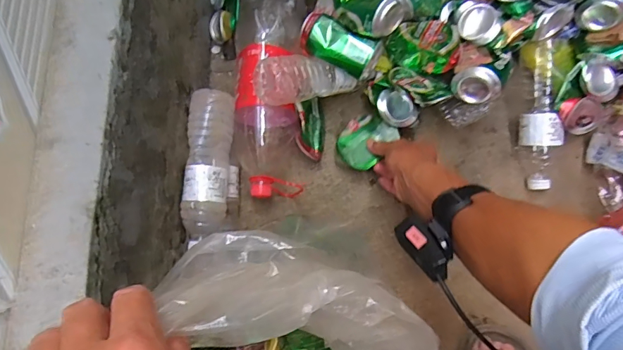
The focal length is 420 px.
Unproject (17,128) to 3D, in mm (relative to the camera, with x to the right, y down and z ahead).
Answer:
(-234, -37, 339)

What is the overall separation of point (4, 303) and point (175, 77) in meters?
0.321

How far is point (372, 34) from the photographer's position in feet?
1.854

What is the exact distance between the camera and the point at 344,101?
70.6 cm

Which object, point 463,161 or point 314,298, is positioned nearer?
point 314,298

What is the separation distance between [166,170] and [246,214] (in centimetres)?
18.0

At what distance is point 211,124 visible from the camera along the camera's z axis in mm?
574

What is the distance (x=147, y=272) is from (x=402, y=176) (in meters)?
0.316

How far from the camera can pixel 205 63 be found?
692mm

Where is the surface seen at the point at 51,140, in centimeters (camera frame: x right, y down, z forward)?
(-22.2, -3.0, 36.3)

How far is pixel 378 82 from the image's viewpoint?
0.669 meters

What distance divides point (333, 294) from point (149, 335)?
0.128 meters

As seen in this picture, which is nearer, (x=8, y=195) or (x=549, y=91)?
(x=8, y=195)

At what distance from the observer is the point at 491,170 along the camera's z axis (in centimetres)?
67.8

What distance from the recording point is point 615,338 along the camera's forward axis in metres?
0.239

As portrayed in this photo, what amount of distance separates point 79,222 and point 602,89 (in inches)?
26.72

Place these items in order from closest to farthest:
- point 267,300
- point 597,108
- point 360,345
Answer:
point 267,300 < point 360,345 < point 597,108

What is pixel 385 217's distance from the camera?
67.4 centimetres

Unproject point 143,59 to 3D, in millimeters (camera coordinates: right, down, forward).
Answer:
(-178, -123, 448)

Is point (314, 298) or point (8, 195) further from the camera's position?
point (8, 195)

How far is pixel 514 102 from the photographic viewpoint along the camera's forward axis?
0.684 metres

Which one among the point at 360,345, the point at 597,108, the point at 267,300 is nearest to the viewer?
the point at 267,300

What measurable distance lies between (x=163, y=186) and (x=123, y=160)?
4.34 inches
